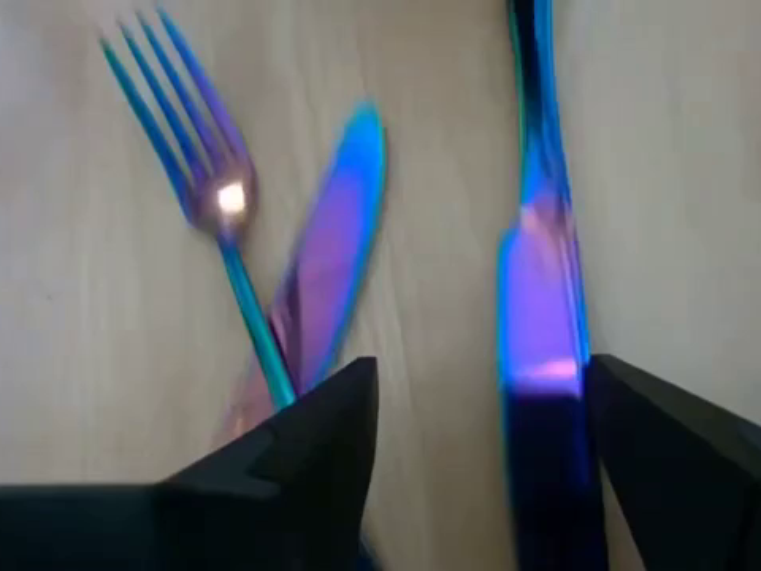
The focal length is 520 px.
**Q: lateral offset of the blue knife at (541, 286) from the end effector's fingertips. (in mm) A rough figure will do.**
15 mm right.

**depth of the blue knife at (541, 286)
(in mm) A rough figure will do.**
~124 mm.

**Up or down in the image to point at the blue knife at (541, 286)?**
Up.

